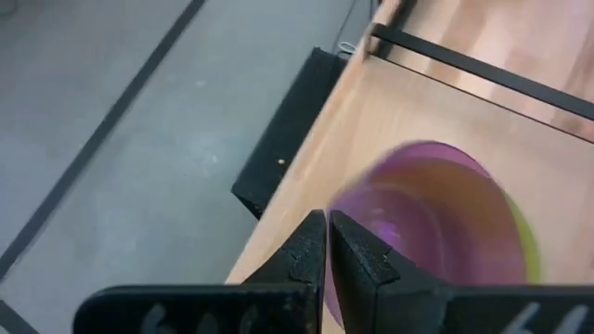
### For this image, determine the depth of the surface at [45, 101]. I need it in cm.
I'd say 147.3 cm.

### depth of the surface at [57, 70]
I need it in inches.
Roughly 59.2 in from the viewpoint.

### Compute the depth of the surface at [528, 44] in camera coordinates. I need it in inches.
Depth: 15.5 in.

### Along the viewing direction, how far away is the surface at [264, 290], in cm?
Its depth is about 3.5 cm.

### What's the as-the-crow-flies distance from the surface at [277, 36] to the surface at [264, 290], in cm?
Around 151.2 cm.

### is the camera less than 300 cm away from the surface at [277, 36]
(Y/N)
Y

